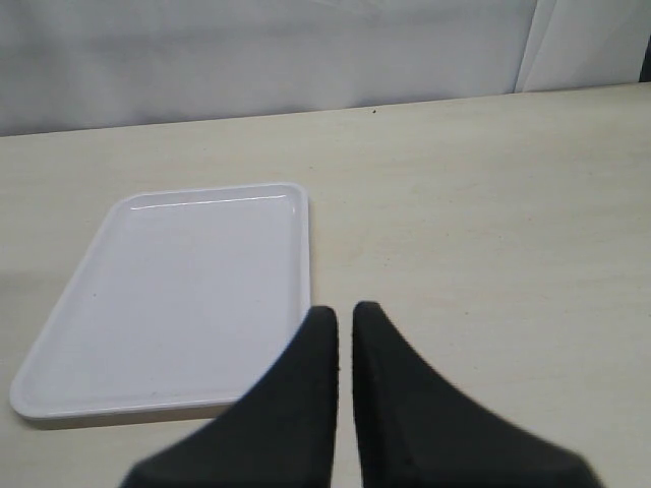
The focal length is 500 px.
the spot at pixel (80, 349) observed depth (millimetres): 376
the spot at pixel (372, 297) distance from lens (millimetres): 399
straight-line distance the spot at pixel (39, 109) to the spot at pixel (80, 349) (millimetres): 486
est. distance the spot at pixel (246, 144) to the spot at pixel (219, 52) (millimetres): 141
the spot at pixel (111, 431) / the spot at pixel (237, 202) distance (millimetres): 266
distance camera to the spot at pixel (39, 109) (millimetres): 722
